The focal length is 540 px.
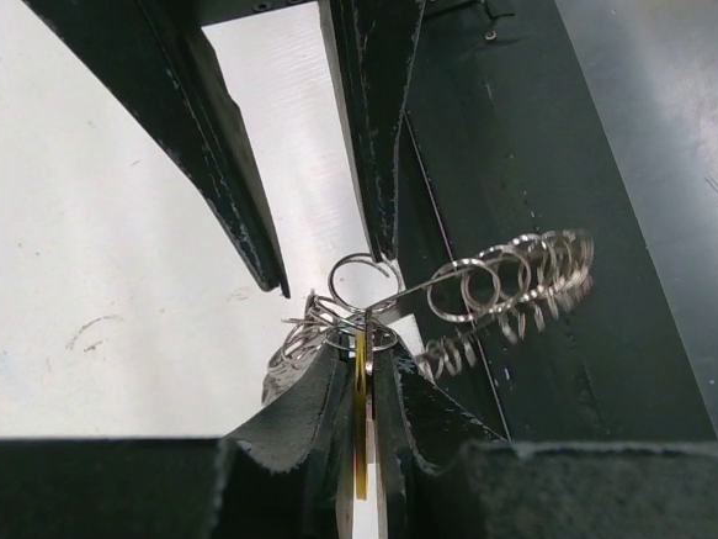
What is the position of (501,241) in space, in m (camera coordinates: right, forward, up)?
(0.100, 0.370, 0.020)

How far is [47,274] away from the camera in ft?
1.335

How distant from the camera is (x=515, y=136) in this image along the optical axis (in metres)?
0.379

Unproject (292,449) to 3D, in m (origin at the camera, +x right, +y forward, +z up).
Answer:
(-0.009, 0.072, -0.024)

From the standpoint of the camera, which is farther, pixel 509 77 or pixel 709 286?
pixel 509 77

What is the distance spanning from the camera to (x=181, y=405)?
38.0 cm

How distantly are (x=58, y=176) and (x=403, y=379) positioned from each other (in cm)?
40.4

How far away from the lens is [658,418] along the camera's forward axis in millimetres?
338

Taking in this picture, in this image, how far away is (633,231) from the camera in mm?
359

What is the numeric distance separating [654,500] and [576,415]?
34.9cm

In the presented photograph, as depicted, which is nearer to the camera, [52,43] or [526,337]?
[526,337]

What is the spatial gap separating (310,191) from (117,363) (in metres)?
0.187

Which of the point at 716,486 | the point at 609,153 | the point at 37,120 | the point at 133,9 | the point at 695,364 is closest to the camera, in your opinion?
the point at 716,486

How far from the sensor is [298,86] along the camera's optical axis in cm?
40.5

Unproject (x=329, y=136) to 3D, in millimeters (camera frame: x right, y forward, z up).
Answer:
(-21, 397, 98)

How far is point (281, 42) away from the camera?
1.353 feet

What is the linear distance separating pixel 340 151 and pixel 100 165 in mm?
185

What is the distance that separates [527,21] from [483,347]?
23.8 cm

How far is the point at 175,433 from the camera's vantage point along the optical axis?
37.7 centimetres

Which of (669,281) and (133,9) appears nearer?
(133,9)

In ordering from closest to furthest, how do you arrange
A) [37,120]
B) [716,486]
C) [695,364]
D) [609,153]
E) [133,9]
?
[716,486], [133,9], [695,364], [609,153], [37,120]

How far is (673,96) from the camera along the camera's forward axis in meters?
0.369

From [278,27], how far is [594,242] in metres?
0.283
